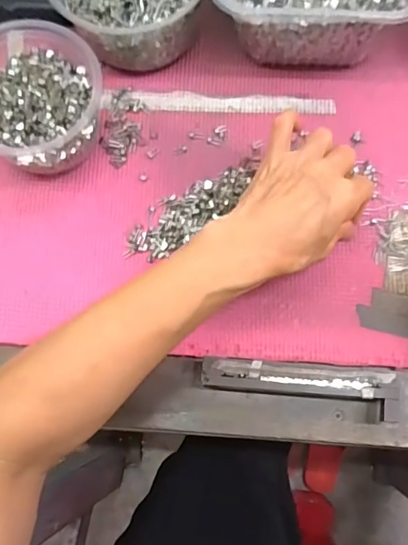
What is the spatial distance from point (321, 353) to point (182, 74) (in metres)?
0.284

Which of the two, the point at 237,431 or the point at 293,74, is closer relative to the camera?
the point at 237,431

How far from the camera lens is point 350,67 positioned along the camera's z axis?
0.439 metres

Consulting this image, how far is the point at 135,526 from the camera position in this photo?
519mm

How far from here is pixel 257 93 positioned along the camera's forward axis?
44.6cm

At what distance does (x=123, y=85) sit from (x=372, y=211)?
0.249 metres

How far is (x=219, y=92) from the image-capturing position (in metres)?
0.448

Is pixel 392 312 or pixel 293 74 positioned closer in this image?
pixel 392 312

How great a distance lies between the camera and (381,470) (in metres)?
0.930

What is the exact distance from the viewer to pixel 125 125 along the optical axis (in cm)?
43.7

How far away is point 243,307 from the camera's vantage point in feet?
1.232

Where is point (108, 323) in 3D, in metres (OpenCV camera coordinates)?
(-0.058, 0.033, 0.285)

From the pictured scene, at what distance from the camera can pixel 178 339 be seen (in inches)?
11.80

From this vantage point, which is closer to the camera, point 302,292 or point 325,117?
point 302,292

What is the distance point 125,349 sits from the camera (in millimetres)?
281

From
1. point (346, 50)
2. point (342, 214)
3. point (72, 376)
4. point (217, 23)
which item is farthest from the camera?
point (217, 23)

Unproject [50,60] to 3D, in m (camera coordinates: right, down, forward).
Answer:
(-0.123, -0.168, 0.411)

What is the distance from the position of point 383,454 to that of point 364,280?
2.386ft

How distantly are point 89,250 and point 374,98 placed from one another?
287mm

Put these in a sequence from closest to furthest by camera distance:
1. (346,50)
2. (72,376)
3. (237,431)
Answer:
(72,376), (237,431), (346,50)

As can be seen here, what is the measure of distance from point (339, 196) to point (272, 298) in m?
0.101

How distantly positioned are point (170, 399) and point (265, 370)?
83 mm

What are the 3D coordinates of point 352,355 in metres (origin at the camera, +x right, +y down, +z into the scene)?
(0.120, 0.067, 0.354)
